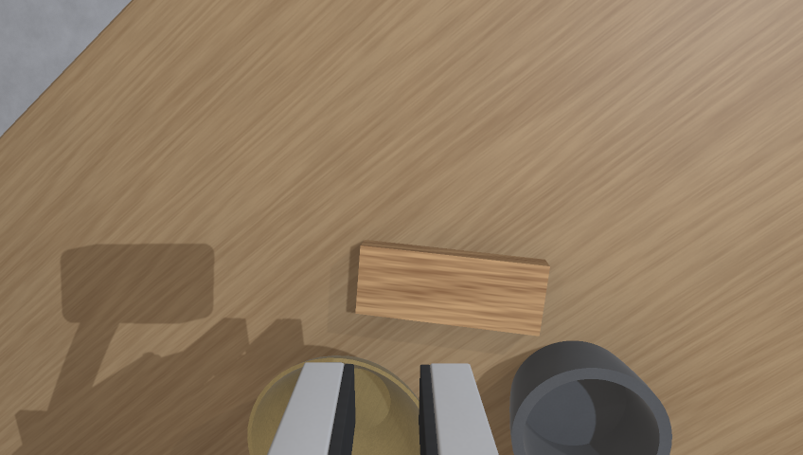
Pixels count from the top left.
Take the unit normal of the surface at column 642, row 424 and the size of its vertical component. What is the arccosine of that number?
85°
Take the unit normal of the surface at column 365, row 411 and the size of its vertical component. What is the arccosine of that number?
0°
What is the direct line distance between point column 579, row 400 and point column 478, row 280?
78 millimetres
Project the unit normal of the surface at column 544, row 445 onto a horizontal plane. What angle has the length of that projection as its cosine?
8°
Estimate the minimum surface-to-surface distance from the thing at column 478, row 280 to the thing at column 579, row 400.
10 millimetres
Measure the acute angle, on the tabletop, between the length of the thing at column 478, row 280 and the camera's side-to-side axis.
5°
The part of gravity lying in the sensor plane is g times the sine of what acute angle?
13°
